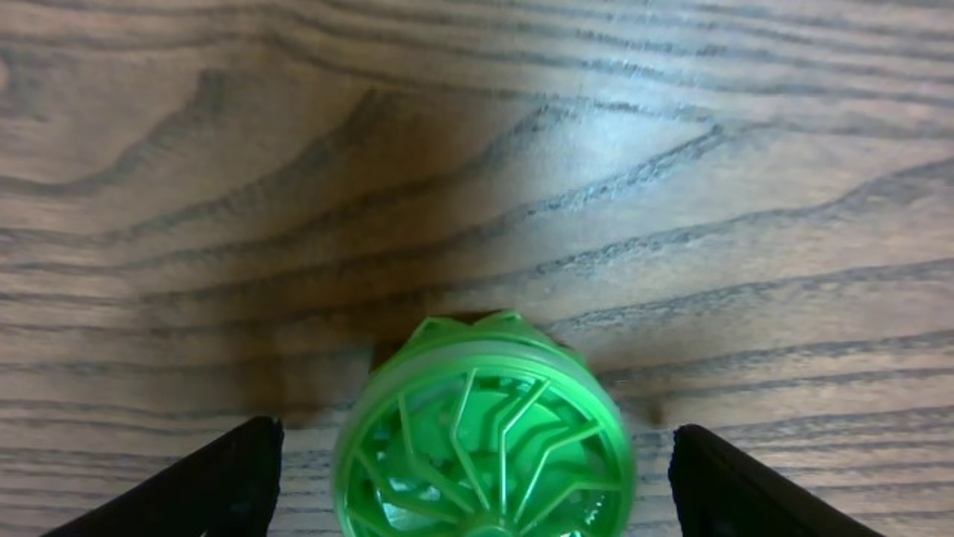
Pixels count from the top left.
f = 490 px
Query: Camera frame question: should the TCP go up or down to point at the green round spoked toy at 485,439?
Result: Up
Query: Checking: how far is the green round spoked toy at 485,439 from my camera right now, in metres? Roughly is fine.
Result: Approx. 0.08m
